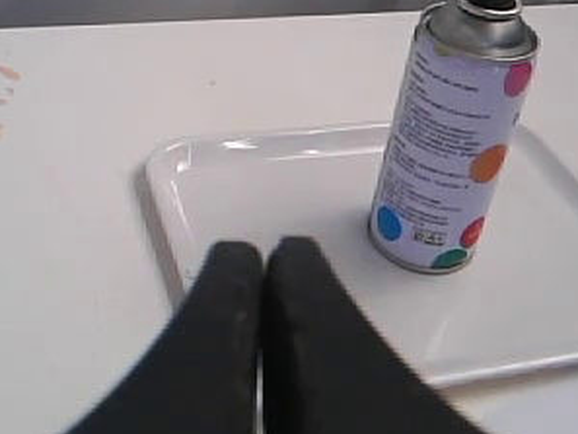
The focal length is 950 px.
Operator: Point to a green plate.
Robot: Not in view
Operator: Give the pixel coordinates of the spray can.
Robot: (454, 148)
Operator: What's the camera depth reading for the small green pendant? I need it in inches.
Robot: No small green pendant in this image
